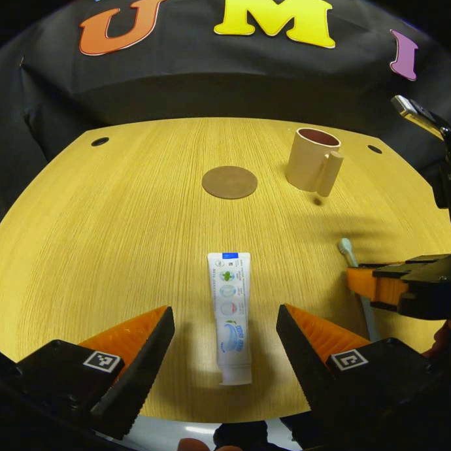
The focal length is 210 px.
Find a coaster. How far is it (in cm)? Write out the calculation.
Position in the image: (229, 182)
Edges: (201, 183), (257, 183)
Apparent span = 257 - 201 = 56 px
Real span ~ 9.1 cm
Distance = focal length * real span / apparent span = 210 * 9.1 / 56 = 34.1 cm
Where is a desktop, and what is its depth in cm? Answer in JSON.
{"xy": [85, 249], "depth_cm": 23.5}
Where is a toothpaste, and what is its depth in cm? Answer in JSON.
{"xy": [230, 314], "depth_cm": 17.7}
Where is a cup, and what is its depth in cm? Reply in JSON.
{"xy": [313, 159], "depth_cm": 27.8}
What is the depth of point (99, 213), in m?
0.278
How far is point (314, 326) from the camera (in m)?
0.110
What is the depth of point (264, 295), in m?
0.211
